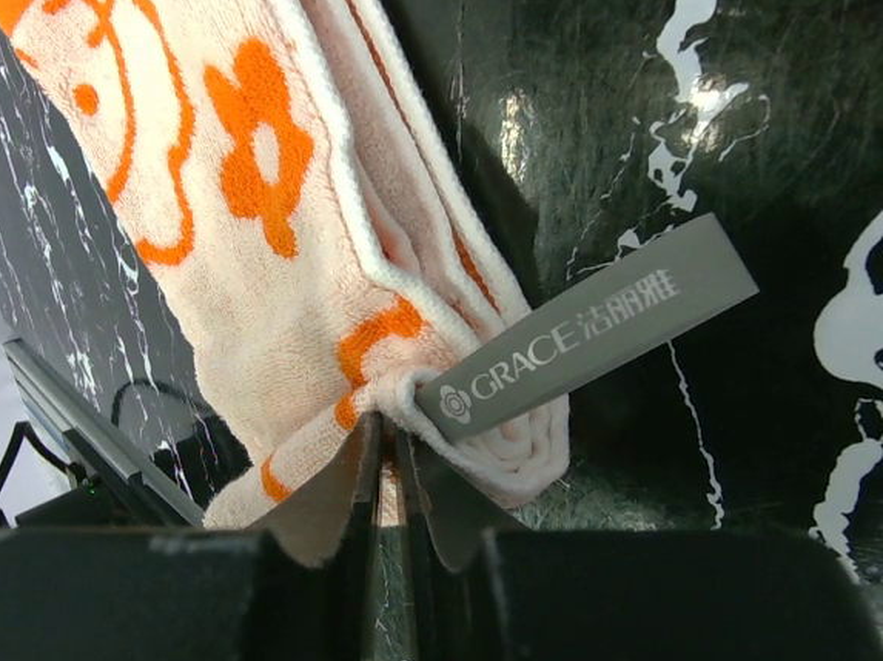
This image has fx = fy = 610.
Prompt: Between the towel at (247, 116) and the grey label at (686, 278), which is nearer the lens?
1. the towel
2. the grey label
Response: 2

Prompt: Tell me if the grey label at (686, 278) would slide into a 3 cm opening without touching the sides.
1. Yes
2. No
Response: 1

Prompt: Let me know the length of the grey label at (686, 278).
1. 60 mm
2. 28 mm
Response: 1

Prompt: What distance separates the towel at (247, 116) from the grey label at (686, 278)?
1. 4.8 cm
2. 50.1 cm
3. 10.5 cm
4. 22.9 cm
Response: 3

